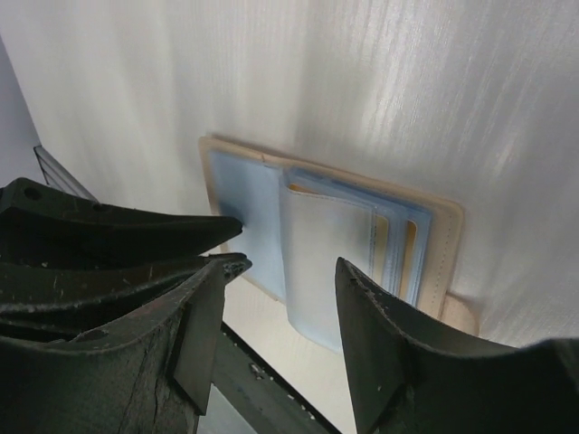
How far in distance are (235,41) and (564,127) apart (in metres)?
0.142

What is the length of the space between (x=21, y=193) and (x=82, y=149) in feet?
0.934

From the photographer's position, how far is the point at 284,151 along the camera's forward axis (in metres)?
0.181

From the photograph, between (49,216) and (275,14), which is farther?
(49,216)

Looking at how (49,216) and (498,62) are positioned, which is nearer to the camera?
(498,62)

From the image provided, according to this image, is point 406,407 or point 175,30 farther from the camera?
point 175,30

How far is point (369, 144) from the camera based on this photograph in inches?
5.68

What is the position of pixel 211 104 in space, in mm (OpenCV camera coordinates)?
(-46, -68, 208)

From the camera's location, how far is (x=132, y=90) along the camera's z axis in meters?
0.272

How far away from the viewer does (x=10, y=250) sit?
168mm

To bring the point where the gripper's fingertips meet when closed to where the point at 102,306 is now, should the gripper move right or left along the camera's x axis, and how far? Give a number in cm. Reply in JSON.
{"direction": "left", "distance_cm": 8.1}

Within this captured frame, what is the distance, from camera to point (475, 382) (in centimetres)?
4.7

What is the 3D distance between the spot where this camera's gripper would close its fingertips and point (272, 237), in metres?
0.066

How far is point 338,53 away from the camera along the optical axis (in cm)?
13.7

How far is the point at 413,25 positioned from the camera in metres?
0.114

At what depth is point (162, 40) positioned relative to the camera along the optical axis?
0.216m

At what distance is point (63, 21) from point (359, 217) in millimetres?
328

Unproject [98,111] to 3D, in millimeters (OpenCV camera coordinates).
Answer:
(-185, -105, 340)

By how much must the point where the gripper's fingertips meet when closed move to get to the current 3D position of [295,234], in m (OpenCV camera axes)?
(0.007, -0.012, 0.041)

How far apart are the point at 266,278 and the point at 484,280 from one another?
139 millimetres

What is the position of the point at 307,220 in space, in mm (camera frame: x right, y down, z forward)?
(9, 0, 180)

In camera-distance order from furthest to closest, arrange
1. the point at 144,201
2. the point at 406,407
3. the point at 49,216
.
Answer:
the point at 144,201
the point at 49,216
the point at 406,407

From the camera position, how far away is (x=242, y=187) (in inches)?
8.57

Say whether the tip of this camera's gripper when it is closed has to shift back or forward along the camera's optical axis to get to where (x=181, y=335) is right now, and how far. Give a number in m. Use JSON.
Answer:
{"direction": "back", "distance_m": 0.066}

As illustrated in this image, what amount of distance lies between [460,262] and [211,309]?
9.5cm

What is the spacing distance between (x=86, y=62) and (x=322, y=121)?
10.55 inches

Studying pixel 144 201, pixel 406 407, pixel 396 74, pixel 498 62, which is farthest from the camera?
pixel 144 201
